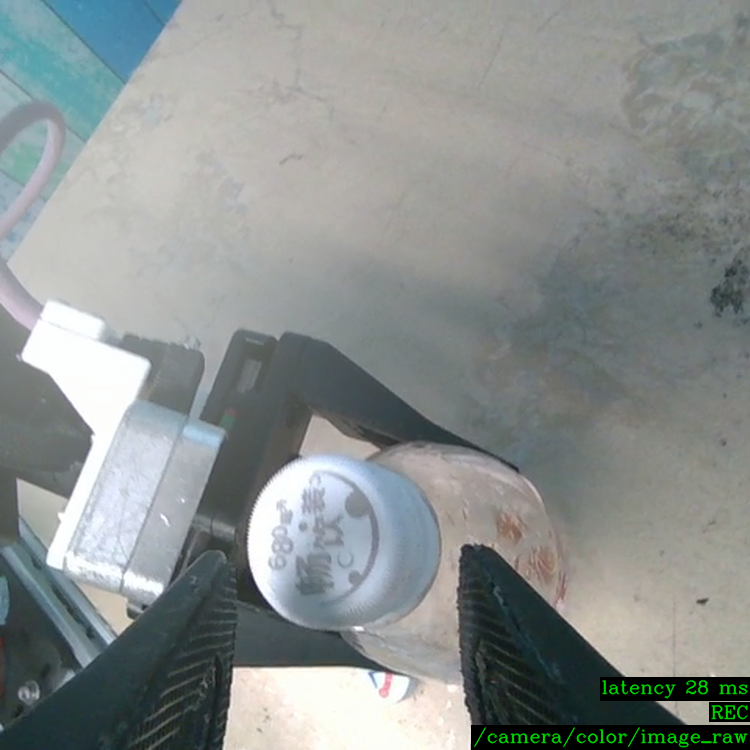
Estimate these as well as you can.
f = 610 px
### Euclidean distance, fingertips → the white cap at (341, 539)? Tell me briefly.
About 10 millimeters.

